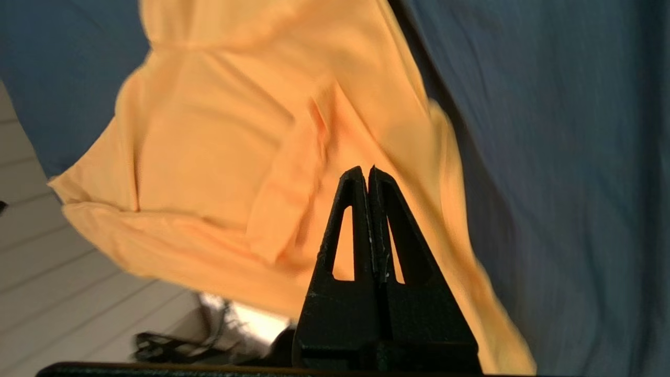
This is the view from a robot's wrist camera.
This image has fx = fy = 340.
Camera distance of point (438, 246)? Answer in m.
Maybe 0.202 m.
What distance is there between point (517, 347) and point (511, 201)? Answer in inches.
approx 4.1 in
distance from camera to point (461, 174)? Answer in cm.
Looks like 18.7 cm.
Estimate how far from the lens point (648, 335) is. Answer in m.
0.169 m.
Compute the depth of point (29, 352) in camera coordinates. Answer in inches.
It's 43.9 in away.
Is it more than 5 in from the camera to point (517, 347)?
Yes.
